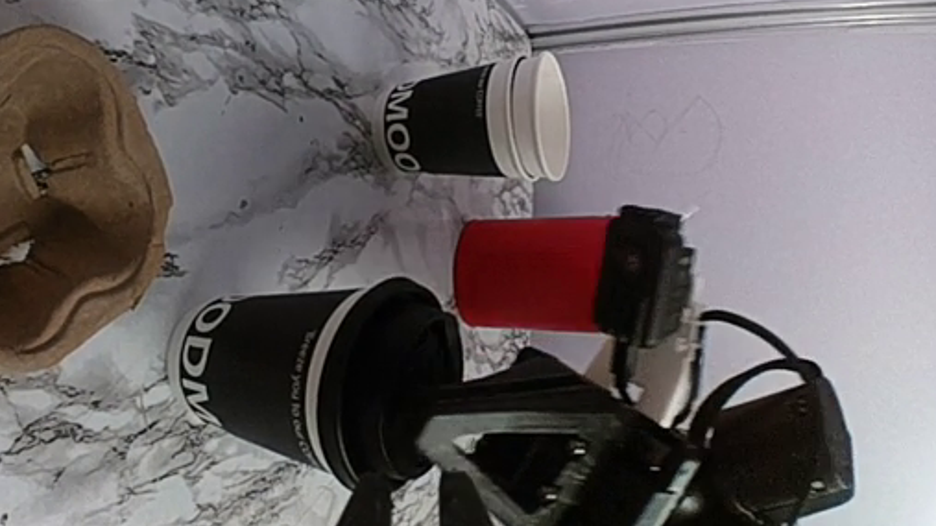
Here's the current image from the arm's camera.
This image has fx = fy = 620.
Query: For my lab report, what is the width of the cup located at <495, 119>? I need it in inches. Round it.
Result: roughly 3 inches
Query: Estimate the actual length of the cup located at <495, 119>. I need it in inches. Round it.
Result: roughly 5 inches
